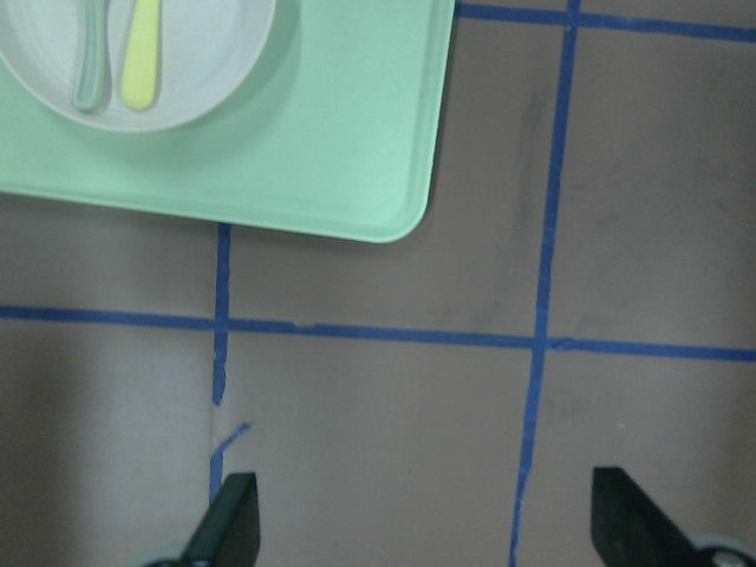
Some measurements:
For the TCP to aim directly at the off-white plate located at (x=214, y=40), the required in-plane correction is 13.2 cm to the left and 20.6 cm up.
To face the spoon located at (x=143, y=52) head-on, the hand should translate 18.1 cm to the left and 19.7 cm up.
Along the gripper's pointing direction, the off-white plate located at (x=214, y=40) lies ahead of the fingertips by 24.9 cm.
